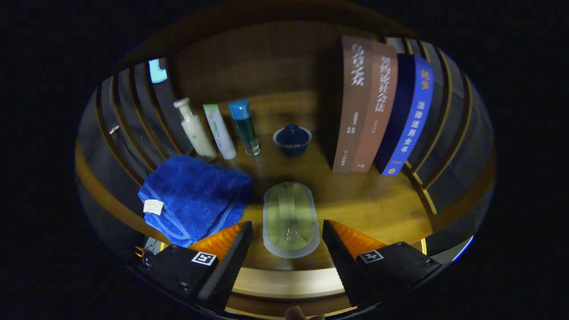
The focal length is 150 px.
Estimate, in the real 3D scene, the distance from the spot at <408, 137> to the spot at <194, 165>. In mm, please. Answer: 353
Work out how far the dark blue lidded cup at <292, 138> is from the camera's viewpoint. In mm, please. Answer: 267
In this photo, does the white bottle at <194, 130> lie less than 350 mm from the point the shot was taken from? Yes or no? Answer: Yes
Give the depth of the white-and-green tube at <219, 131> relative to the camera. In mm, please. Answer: 259
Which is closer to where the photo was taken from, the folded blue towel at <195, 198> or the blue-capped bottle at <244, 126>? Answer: folded blue towel
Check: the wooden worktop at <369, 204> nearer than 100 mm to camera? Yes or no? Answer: No
